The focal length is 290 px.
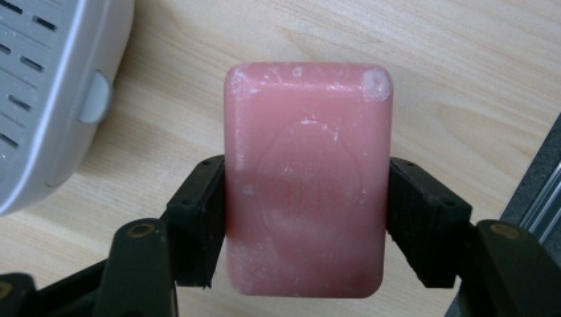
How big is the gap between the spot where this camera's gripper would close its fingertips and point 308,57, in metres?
0.066

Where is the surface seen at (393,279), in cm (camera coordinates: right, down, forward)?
(6.4, 6.9, 16.1)

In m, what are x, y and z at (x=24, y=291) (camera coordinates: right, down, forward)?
(-0.047, 0.025, 0.053)

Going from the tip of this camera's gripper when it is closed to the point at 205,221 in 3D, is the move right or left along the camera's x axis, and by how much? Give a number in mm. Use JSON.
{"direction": "left", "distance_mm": 27}

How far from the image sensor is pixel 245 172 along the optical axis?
80mm

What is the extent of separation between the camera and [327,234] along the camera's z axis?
82 millimetres

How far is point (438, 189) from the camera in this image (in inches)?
2.98

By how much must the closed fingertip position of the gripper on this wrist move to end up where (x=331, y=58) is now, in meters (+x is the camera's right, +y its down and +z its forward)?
(0.017, -0.057, 0.032)

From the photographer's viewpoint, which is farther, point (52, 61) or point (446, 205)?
point (52, 61)

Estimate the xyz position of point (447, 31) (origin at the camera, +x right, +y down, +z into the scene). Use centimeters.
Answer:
(8.3, -6.3, 14.1)

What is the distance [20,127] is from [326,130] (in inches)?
4.92

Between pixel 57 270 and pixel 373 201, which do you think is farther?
pixel 57 270

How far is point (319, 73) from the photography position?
0.078 metres

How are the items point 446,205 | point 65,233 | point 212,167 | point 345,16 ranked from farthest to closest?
point 65,233, point 345,16, point 212,167, point 446,205

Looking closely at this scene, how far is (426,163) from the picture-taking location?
0.151 m

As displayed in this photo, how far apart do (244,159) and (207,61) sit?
0.088 meters

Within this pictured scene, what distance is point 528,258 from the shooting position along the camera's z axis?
0.058m

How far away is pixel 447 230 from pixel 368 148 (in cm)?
2.8

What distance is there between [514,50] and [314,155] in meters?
0.134

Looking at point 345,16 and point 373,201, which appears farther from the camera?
point 345,16

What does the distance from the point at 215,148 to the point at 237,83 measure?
8.0cm

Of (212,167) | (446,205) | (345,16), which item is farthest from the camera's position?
(345,16)

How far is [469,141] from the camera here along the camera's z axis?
14.9 centimetres

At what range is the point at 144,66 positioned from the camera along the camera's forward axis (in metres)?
0.148

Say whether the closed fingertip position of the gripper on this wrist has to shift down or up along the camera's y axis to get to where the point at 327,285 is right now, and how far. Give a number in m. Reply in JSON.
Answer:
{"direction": "down", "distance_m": 0.031}

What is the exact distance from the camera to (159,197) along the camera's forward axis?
0.520 ft

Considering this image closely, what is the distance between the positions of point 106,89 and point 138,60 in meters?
0.042
